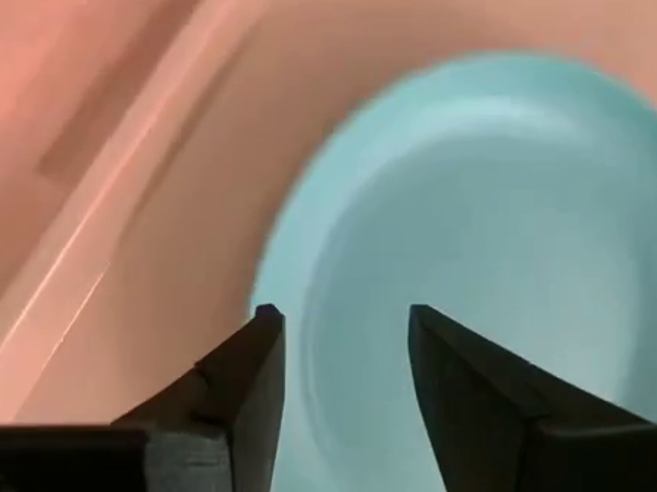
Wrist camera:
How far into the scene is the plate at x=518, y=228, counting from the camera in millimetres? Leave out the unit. 233
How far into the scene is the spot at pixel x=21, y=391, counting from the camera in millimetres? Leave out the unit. 163
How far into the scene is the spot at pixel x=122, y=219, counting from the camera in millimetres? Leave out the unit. 175
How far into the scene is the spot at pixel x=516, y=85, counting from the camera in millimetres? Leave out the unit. 212
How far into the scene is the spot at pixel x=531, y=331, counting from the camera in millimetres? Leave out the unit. 229
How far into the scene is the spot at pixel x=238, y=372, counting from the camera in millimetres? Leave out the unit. 72
